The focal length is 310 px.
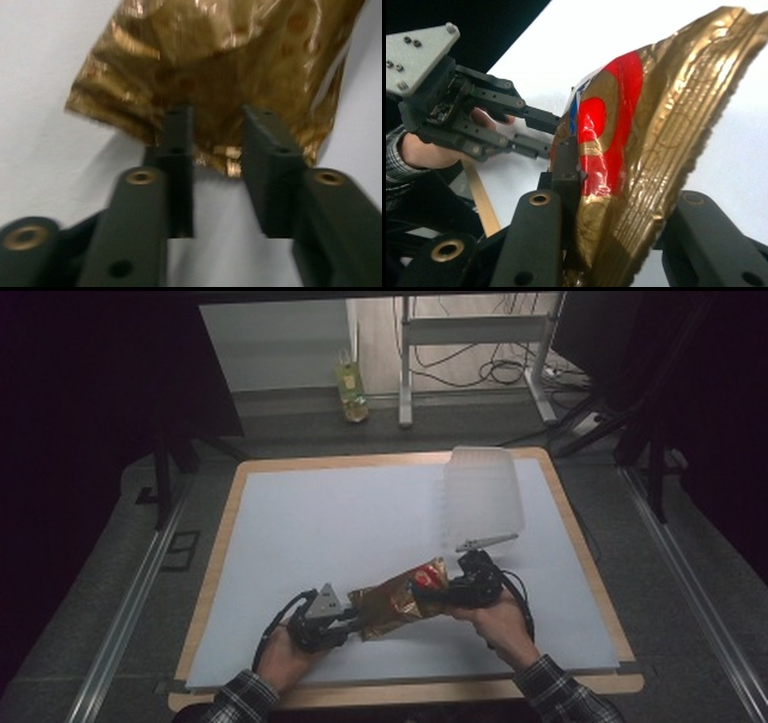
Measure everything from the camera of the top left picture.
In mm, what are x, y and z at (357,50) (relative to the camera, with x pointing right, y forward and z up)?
(79, 145, 44)

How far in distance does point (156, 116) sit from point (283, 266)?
2.54 inches

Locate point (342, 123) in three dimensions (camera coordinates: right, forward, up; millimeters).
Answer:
(62, 125, 8)

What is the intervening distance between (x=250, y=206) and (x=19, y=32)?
0.451 ft

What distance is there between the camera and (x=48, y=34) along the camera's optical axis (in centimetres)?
15.0

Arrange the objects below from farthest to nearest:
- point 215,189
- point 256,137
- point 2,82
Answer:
point 2,82, point 215,189, point 256,137

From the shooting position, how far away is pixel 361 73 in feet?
0.453

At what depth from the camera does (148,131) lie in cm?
10.6

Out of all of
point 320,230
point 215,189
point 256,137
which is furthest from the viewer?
point 215,189

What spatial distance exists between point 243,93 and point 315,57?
0.085ft

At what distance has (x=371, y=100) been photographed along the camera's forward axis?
0.430ft

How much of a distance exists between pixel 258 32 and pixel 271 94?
21mm

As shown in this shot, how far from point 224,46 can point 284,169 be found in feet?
0.137

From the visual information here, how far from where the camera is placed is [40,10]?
0.521 feet

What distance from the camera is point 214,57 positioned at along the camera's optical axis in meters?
0.094

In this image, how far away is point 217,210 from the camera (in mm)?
110

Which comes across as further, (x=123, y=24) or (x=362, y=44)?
(x=362, y=44)

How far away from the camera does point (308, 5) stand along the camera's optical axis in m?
0.095

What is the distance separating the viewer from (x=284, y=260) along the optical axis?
0.102 meters

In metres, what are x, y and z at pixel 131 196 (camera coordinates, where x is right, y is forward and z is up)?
(-0.013, 0.067, -0.011)

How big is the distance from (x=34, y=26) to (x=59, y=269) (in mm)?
137

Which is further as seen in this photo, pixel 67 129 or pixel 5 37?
pixel 5 37

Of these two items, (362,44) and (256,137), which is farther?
(362,44)
